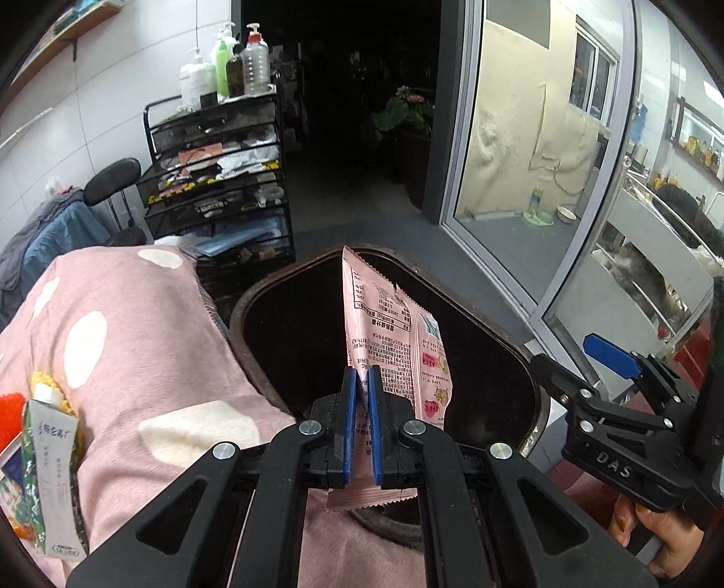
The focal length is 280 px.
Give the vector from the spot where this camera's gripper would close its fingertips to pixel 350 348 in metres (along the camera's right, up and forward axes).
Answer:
(-0.006, 0.014, -0.003)

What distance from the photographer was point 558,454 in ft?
2.251

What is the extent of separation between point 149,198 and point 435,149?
4.512ft

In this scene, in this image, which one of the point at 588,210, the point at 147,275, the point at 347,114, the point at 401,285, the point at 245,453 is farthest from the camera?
the point at 347,114

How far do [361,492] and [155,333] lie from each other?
7.67 inches

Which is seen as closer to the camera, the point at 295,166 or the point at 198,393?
the point at 198,393

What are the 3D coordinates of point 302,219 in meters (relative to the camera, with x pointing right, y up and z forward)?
(-0.389, 0.538, 1.693)

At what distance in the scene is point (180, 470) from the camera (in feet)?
0.330

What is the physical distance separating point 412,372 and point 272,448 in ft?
0.323

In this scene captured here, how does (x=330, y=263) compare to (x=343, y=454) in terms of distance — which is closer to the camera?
(x=343, y=454)

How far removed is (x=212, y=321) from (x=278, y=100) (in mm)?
564

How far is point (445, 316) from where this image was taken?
0.973 ft

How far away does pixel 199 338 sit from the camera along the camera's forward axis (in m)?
0.219

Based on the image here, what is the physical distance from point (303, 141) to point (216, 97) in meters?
2.715

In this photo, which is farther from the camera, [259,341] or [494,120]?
[494,120]

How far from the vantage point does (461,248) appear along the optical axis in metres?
1.463

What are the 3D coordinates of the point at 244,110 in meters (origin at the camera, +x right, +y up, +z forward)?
(-0.286, 0.466, 0.504)

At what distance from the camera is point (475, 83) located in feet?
3.088

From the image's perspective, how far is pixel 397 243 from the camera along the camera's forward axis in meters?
1.503

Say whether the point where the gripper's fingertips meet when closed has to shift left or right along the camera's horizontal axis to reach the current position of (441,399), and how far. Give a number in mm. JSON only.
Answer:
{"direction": "right", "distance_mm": 50}

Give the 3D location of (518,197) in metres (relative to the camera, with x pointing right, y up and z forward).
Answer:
(1.062, 0.730, 1.595)

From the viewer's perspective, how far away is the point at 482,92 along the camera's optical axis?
0.997 m

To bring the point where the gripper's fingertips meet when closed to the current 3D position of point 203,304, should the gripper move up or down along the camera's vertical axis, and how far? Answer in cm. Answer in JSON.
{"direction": "up", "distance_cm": 3.4}

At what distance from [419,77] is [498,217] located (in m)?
1.591

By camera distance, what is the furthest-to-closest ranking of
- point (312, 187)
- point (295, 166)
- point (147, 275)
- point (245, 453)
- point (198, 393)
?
1. point (295, 166)
2. point (312, 187)
3. point (147, 275)
4. point (198, 393)
5. point (245, 453)

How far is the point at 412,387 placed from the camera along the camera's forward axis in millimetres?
146

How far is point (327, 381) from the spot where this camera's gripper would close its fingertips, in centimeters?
36.1
